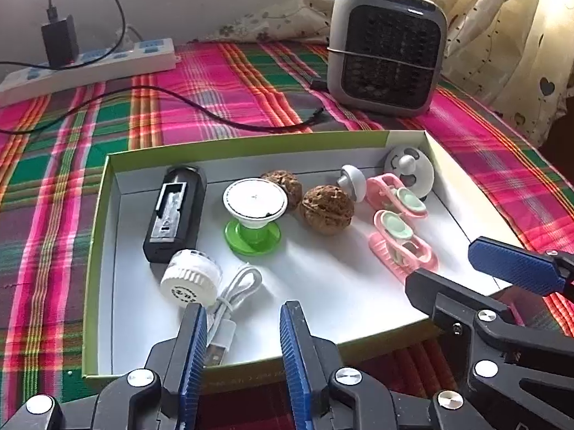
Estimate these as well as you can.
If the white power strip were nudged toward the picture's centre line, which way would it travel, right or left?
a) right b) left
Answer: a
Which way, right or left, is the correct direction to pan the camera to centre the white cap at (191,279)?
a) left b) right
Answer: a
After a quarter turn to the left, which edge would the white power strip be closer to, the bottom or top?
a) bottom b) top
Answer: a
